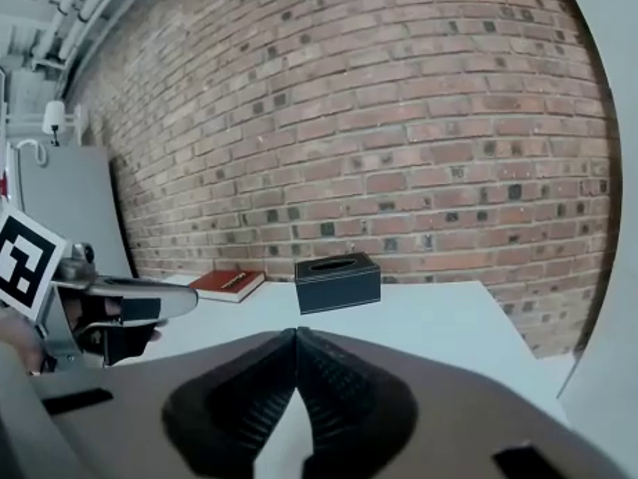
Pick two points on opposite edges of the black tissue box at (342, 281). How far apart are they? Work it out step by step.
True size ≈ 19.2 cm
Edge pixels: (297, 288), (379, 276)
Size in the image = √((379 − 297)² + (288 − 276)²) = 83 px
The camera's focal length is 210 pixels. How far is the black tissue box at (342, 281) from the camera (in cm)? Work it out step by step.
Depth = focal length × true size ÷ size in the image = 210 × 19.2 ÷ 83 = 48.6 cm
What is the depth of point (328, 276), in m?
0.465
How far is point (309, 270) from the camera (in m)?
0.510
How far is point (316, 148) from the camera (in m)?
0.569
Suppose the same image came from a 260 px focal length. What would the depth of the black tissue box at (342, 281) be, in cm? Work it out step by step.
Depth = focal length × true size ÷ size in the image = 260 × 19.2 ÷ 83 = 60.1 cm
